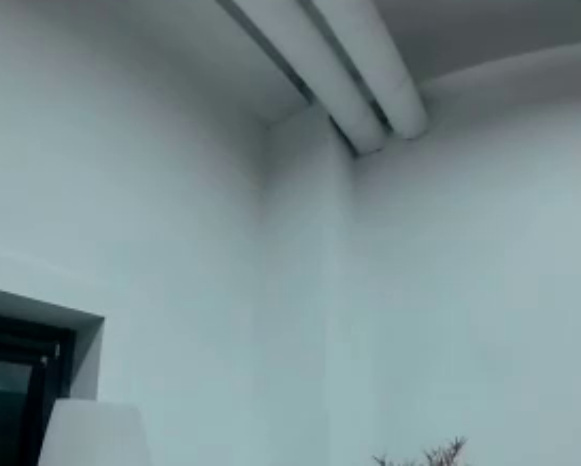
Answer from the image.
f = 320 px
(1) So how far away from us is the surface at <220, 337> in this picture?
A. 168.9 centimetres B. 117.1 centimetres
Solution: B. 117.1 centimetres
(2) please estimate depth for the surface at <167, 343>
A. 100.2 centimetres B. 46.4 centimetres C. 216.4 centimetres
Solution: A. 100.2 centimetres
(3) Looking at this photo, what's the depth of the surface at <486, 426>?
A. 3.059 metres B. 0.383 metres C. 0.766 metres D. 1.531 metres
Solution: C. 0.766 metres
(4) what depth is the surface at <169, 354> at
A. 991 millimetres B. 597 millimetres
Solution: A. 991 millimetres
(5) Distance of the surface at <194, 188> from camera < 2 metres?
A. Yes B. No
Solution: A. Yes
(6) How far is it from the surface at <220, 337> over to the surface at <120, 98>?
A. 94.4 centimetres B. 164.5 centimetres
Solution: A. 94.4 centimetres
